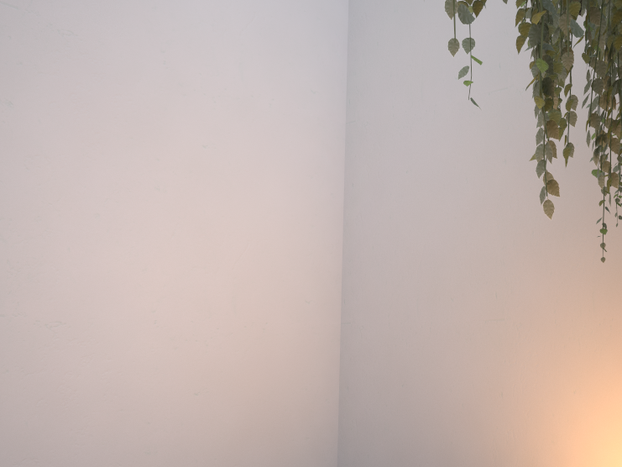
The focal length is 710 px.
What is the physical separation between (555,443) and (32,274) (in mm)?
1699

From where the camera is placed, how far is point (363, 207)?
3.15 metres

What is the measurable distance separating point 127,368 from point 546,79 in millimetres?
1982

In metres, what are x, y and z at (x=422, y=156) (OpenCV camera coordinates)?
(0.43, -0.32, 2.94)

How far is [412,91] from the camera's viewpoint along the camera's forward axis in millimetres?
3024

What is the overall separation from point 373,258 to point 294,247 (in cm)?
32

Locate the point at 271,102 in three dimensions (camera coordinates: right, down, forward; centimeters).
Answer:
(-15, -51, 304)

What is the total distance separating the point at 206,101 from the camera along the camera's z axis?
285 centimetres

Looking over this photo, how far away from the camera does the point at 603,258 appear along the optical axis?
1.39 meters

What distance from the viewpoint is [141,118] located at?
2.68 metres

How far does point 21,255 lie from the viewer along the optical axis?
2.40 m

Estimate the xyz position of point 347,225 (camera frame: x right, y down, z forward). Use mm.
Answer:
(152, -36, 3207)

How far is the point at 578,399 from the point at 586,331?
0.78 feet

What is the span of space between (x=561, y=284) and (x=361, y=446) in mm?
1148

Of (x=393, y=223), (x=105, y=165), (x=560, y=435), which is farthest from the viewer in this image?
(x=393, y=223)

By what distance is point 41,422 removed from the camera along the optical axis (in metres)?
2.37

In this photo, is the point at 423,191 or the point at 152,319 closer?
the point at 152,319

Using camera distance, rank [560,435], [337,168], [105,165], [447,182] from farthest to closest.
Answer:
[337,168] → [447,182] → [105,165] → [560,435]

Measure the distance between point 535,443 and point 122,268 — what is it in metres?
1.50

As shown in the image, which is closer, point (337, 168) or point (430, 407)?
point (430, 407)

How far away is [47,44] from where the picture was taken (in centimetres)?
252

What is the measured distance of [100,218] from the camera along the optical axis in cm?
255

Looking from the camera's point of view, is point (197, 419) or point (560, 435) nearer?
point (560, 435)
